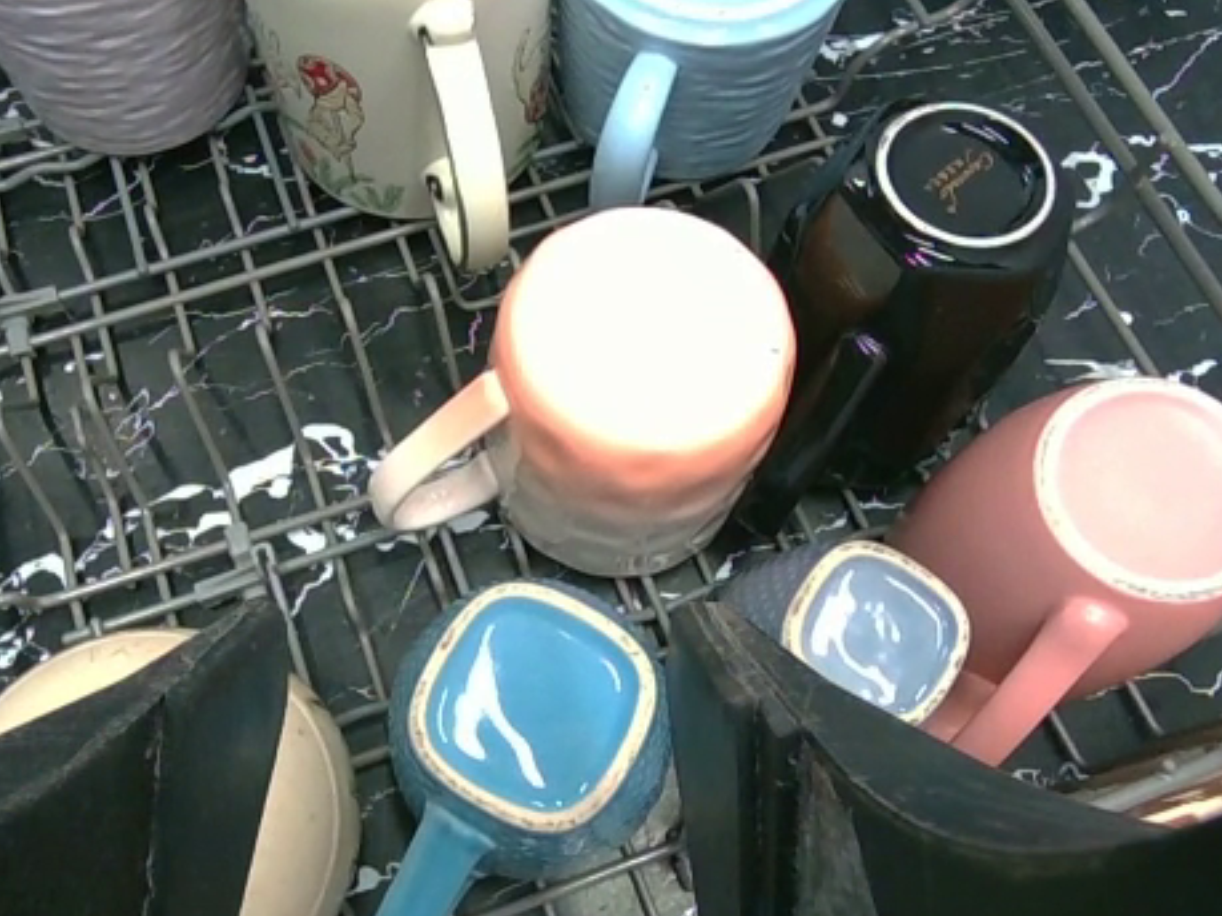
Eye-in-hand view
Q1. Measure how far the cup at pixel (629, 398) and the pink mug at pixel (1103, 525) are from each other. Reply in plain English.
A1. Roughly 4.6 inches.

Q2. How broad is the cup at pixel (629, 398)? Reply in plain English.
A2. Something like 3.2 inches.

